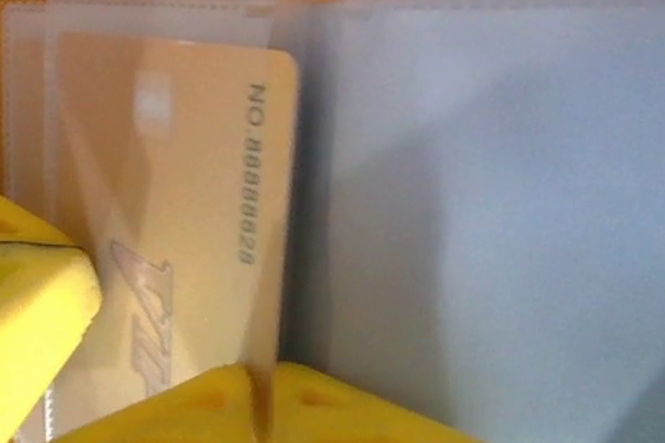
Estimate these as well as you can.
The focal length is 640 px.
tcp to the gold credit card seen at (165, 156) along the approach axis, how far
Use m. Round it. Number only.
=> 0.02
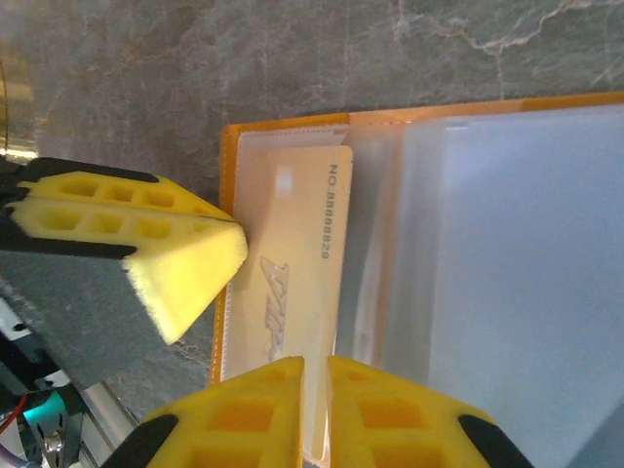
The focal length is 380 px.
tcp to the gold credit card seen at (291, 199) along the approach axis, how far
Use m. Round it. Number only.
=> 0.04
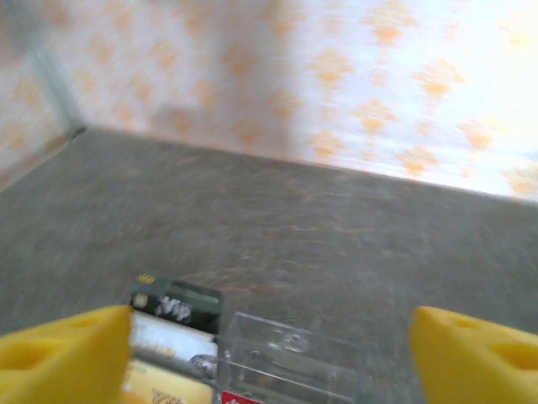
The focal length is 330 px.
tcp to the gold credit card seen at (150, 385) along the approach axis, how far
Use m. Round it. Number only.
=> 0.09
